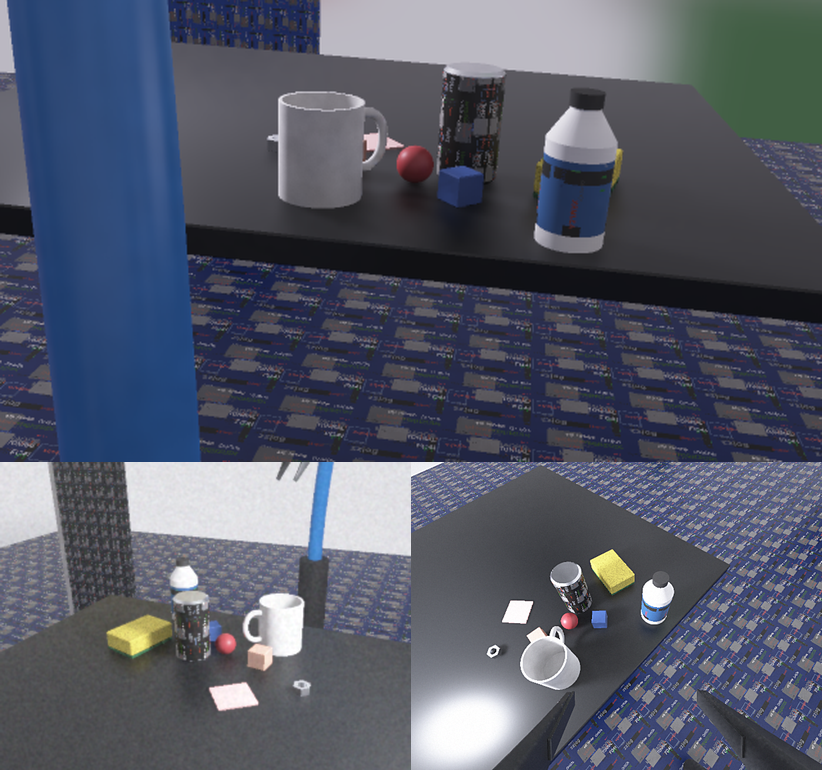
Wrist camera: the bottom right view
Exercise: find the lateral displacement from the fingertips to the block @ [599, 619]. left 2 inches
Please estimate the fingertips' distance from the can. 12 inches
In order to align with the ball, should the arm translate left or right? left
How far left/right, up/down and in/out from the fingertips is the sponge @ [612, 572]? left 1 inch; up 5 inches; forward 15 inches
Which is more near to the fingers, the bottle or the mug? the bottle
